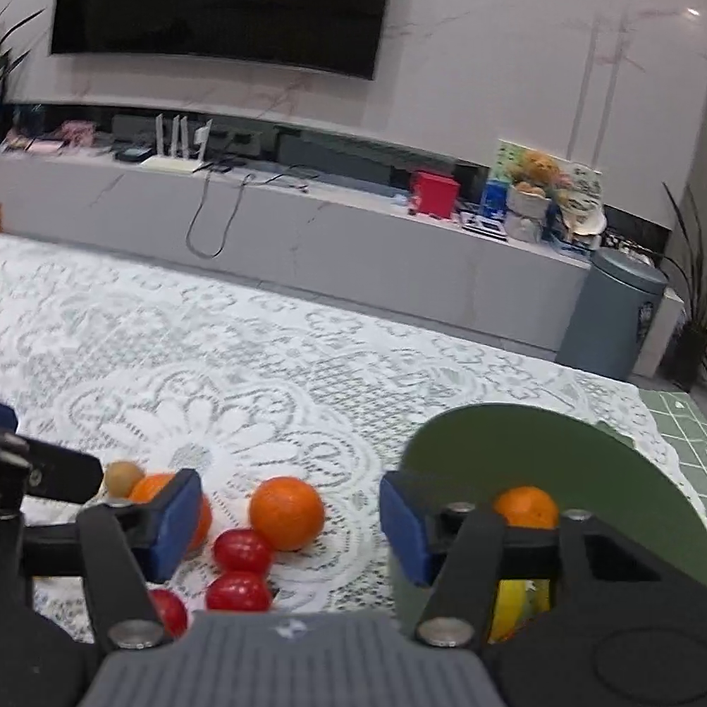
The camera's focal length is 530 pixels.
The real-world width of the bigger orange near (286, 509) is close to 1.7 inches.
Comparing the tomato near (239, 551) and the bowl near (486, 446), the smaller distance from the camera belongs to the tomato.
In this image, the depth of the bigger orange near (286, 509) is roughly 10.9 inches.
